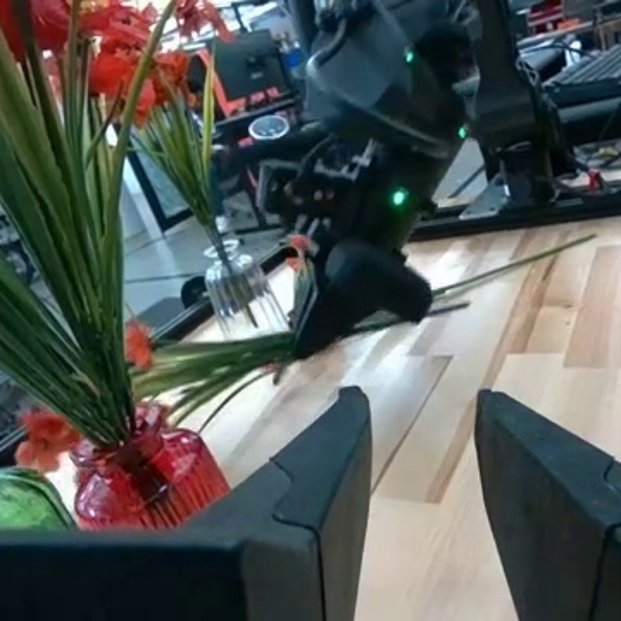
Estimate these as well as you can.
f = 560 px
**If the green vase at <7, 499> were packed so it is in the same image column as the red vase at <149, 482>, would that mean pushing it right?**
yes

**Would light from a torch held at the red vase at <149, 482> have to travel left or right across the picture to reach the green vase at <7, 499>?**
left

